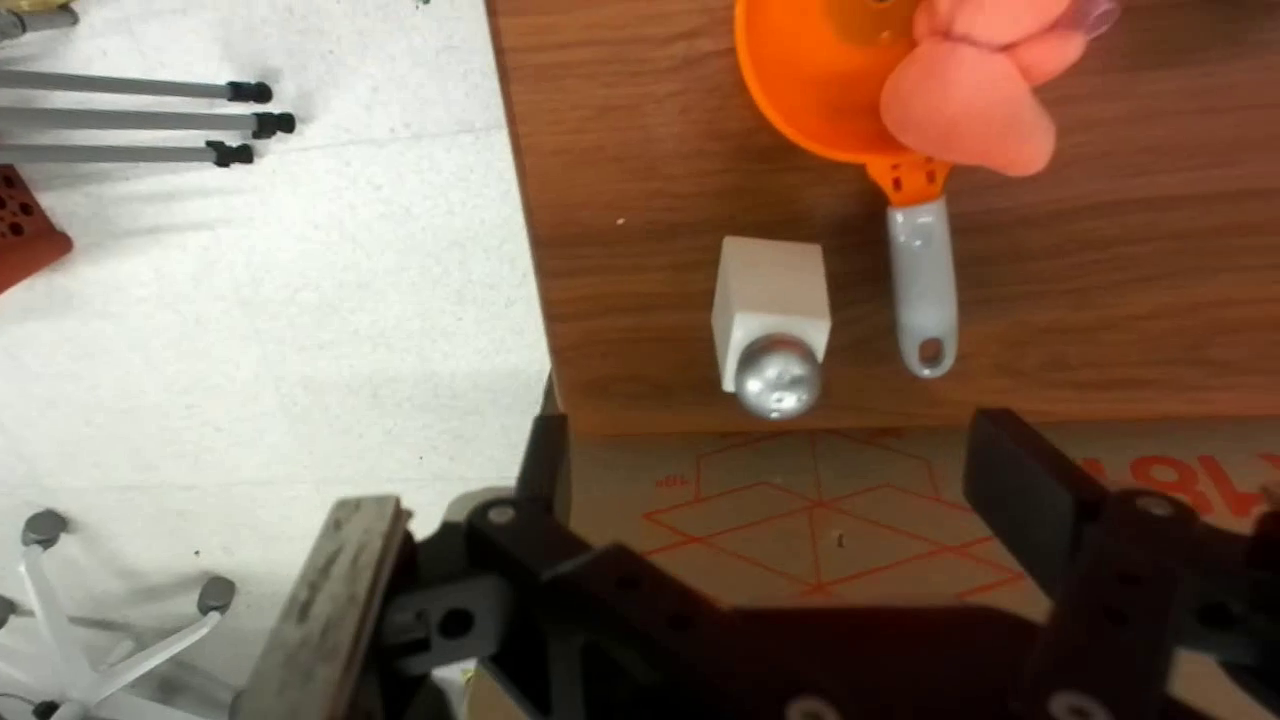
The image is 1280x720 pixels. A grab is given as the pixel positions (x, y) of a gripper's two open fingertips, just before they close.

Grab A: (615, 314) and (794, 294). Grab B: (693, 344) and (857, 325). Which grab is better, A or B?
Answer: B

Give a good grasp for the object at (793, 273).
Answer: [[685, 346], [865, 327]]

